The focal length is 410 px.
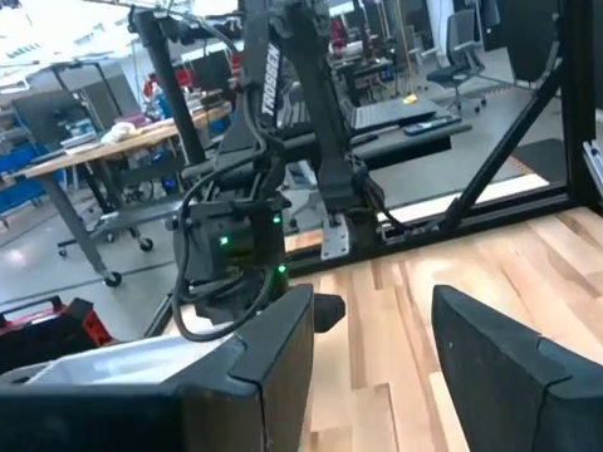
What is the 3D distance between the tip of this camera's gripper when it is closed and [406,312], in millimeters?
460

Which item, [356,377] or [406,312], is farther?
[406,312]

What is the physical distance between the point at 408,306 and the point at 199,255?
0.973ft

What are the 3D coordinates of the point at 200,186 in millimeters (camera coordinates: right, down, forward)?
(-111, -44, 465)

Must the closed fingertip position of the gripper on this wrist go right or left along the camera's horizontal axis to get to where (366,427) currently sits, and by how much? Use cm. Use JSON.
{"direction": "right", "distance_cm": 4.5}

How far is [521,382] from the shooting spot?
0.198ft

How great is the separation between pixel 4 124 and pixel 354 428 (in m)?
5.108

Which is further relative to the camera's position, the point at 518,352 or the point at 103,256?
the point at 103,256

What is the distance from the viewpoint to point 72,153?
9.525ft

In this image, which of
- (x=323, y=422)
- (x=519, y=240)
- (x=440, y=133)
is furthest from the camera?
(x=440, y=133)

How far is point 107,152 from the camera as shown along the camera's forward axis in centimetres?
273.8

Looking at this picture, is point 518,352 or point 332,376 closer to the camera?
point 518,352

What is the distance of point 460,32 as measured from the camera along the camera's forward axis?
13.568 feet

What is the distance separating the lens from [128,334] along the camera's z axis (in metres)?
2.499

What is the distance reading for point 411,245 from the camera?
68.3 cm

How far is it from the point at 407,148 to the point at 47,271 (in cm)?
379.6

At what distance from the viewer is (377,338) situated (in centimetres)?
51.3

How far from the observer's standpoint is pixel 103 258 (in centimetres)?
392.5

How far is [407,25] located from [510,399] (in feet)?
15.389

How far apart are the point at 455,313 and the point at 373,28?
4.542 meters

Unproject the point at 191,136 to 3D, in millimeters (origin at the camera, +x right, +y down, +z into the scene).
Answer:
(-304, -251, 1172)

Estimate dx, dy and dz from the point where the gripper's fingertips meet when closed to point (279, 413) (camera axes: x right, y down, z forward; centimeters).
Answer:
(-2.4, 1.1, -4.1)

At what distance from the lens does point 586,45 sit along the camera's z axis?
0.526 metres

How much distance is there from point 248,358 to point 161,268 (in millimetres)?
3359

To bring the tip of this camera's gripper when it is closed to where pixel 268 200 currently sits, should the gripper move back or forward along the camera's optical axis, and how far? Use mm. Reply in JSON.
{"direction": "forward", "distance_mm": 342}

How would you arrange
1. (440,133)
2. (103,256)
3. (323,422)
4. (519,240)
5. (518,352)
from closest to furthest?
(518,352)
(323,422)
(519,240)
(440,133)
(103,256)

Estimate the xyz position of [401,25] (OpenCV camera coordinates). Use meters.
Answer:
(1.020, -2.039, 4.064)
